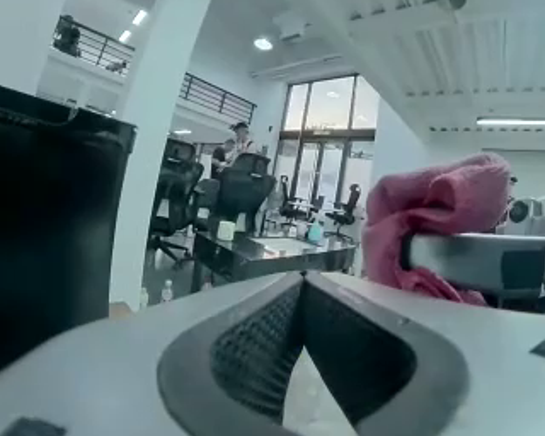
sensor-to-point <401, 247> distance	13 cm
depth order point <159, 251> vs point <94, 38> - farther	point <94, 38>
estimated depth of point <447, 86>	275 cm
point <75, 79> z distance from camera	482 cm
